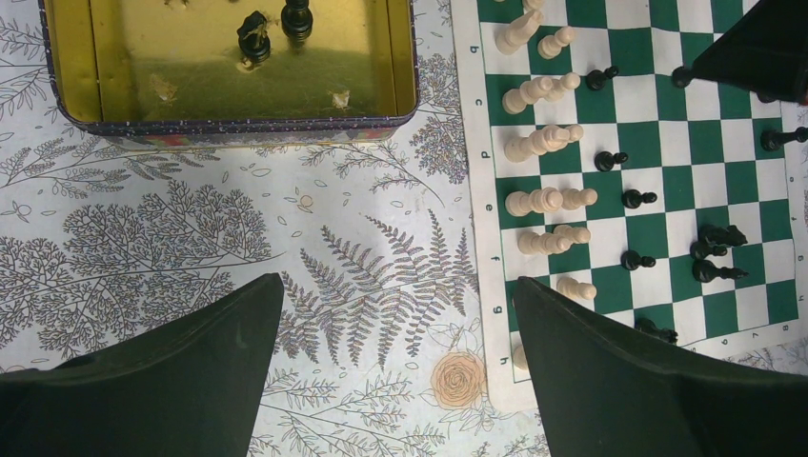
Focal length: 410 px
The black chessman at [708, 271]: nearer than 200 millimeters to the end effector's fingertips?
no

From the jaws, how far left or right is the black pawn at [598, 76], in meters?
Around 0.146 meters right.

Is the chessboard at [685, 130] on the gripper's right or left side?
For the chessboard at [685, 130], it's right.

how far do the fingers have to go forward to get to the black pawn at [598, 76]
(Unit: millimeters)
The black pawn at [598, 76]: 204 millimeters.

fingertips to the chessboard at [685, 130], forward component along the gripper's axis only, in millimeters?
201 millimeters ahead.

